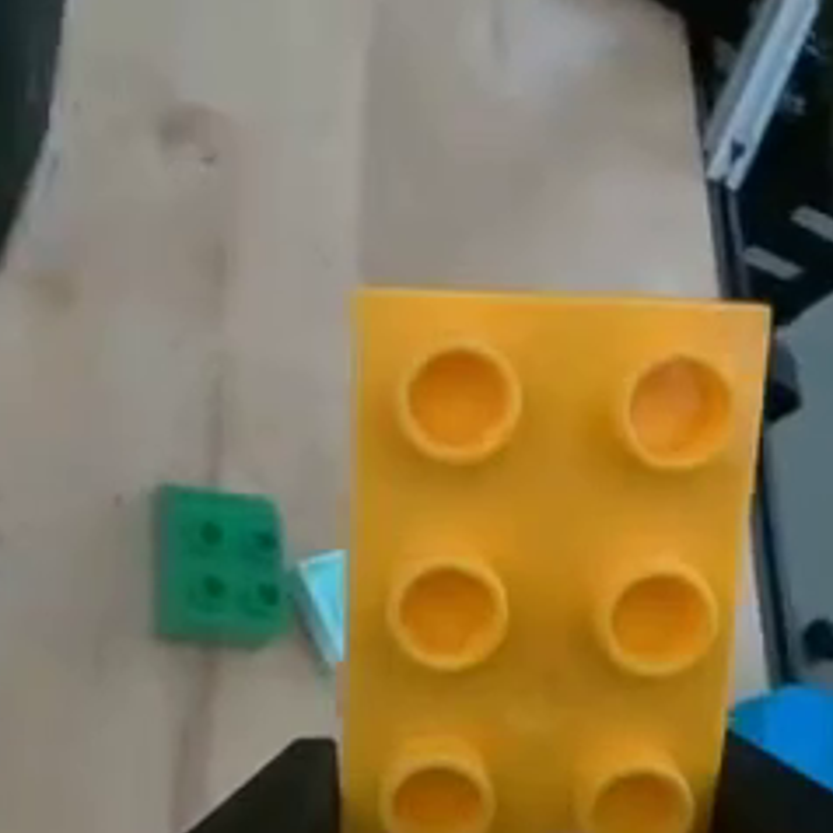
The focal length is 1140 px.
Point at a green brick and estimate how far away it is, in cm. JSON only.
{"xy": [215, 565], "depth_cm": 31.2}
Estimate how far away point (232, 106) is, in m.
0.402
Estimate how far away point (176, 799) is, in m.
0.299
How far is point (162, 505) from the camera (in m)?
0.325
